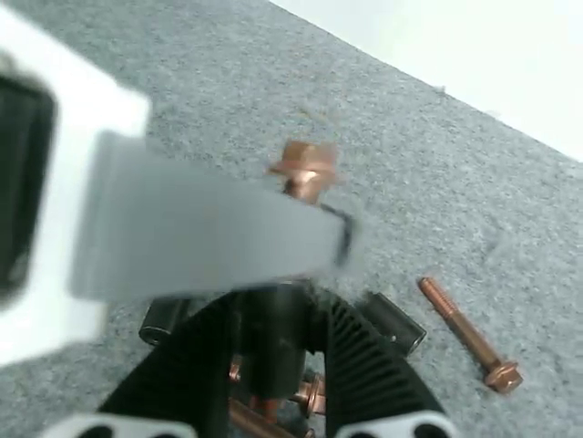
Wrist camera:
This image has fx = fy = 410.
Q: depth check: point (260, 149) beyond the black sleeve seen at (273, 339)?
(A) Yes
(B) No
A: A
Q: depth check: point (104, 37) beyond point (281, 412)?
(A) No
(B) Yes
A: B
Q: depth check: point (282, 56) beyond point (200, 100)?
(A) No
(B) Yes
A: B
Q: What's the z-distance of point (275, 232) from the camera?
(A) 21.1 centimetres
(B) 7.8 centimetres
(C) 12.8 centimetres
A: B
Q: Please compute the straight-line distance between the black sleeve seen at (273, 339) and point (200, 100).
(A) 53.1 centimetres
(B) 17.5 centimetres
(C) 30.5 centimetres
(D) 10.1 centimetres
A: C
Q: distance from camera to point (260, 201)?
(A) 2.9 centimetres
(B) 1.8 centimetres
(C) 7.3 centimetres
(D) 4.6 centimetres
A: C
